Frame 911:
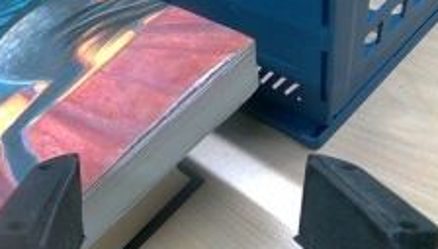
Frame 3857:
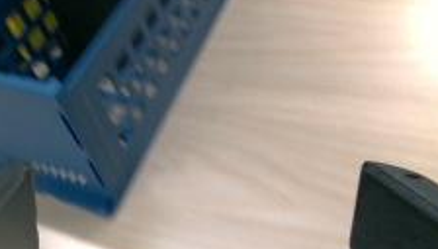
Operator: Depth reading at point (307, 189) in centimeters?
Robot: 23.6 centimetres.
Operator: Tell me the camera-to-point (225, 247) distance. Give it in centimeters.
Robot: 21.7 centimetres.
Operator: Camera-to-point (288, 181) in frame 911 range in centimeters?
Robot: 17.9 centimetres.
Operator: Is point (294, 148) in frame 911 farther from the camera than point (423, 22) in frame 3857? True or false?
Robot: False.
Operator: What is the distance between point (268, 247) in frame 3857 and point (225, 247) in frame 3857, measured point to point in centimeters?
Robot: 2.1 centimetres.
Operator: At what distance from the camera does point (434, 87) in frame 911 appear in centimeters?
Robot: 19.8 centimetres.
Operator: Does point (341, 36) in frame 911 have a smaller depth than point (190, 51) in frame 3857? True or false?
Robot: True.
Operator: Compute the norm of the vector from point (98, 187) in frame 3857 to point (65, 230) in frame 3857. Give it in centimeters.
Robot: 3.5 centimetres.
